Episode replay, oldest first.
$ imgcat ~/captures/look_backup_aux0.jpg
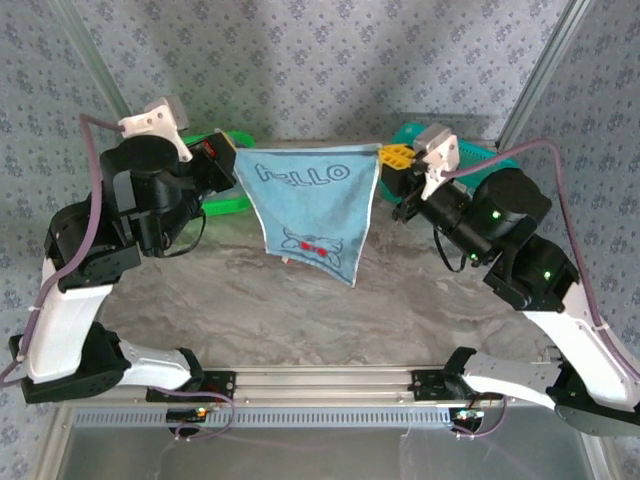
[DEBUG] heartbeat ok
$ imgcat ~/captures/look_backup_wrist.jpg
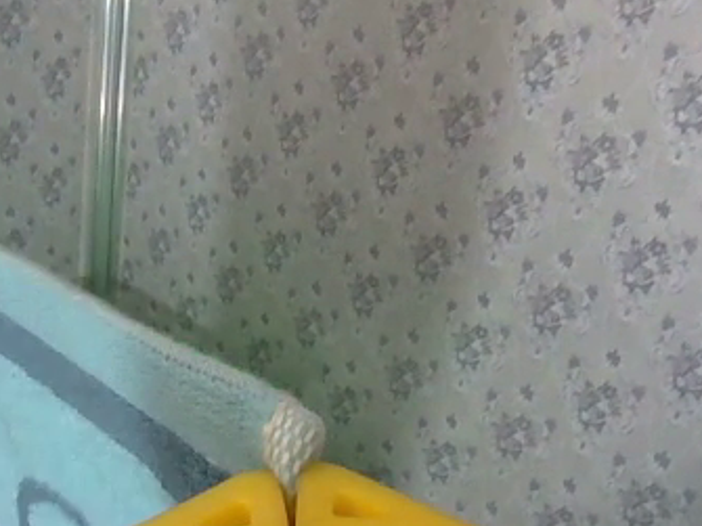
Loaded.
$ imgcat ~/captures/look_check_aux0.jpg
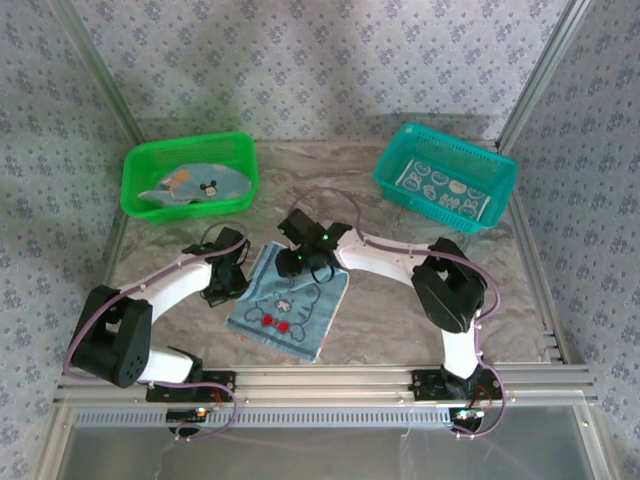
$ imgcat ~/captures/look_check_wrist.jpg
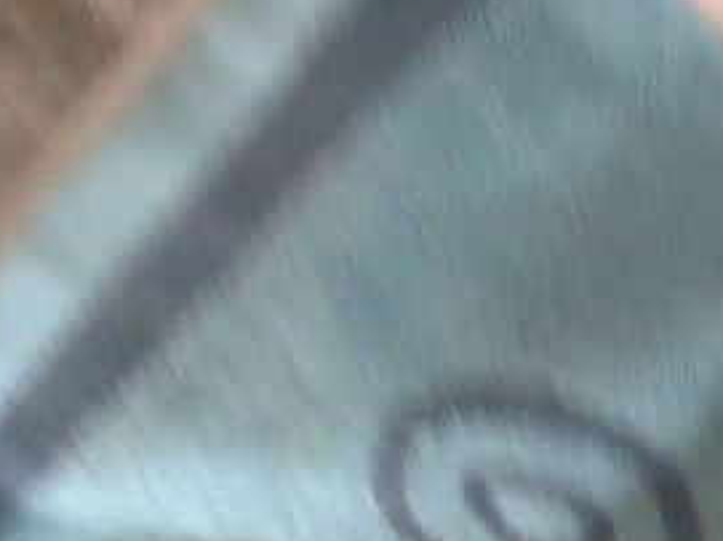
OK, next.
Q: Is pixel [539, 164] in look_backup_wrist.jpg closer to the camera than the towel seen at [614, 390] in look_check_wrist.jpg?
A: nope
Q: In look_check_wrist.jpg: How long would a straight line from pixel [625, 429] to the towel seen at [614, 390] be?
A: around 6 millimetres
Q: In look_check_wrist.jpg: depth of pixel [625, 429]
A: around 135 millimetres
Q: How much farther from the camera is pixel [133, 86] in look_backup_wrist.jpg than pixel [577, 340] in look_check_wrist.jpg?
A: 787 millimetres
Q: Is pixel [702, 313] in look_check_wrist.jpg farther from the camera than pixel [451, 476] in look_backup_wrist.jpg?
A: nope
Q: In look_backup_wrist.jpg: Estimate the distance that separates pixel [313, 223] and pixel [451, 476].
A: around 277 millimetres
